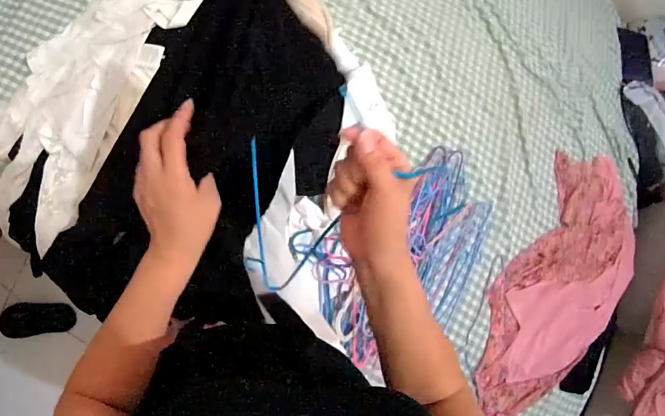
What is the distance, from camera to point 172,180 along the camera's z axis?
1.184 feet

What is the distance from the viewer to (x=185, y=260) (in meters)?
0.381

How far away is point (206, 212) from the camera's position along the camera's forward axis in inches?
15.34

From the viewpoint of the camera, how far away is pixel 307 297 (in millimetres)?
890

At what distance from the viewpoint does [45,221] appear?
692 millimetres

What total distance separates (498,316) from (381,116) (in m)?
0.593

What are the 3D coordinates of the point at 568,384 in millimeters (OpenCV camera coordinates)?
(766, 551, 1069)

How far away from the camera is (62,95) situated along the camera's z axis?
2.305 ft

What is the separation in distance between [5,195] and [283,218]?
59.8cm

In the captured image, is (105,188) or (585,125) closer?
(105,188)

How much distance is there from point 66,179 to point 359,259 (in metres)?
0.632

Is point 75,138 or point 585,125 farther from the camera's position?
point 585,125

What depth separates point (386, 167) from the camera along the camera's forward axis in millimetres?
358

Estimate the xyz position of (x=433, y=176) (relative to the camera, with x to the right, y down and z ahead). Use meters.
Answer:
(0.245, -0.070, 0.983)

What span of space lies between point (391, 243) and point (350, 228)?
0.135 ft

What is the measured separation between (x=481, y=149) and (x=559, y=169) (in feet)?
0.997

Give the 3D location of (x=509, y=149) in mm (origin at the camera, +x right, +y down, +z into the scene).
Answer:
(499, -144, 1080)

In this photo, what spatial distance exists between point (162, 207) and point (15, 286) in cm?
117.8

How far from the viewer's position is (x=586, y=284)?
3.592 ft

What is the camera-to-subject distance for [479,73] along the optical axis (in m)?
1.099
